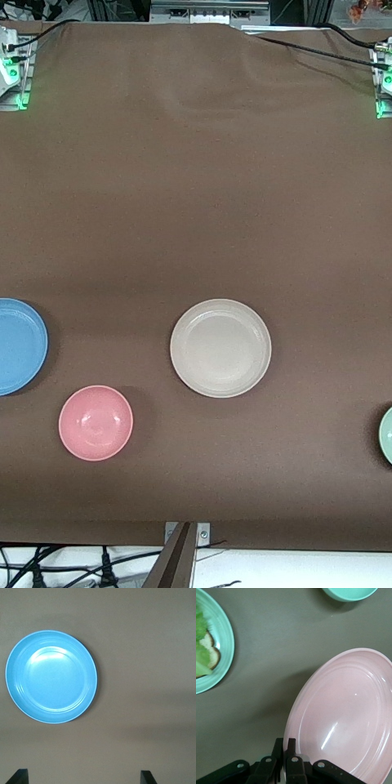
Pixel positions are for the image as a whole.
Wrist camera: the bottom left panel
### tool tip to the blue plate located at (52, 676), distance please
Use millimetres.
306 mm

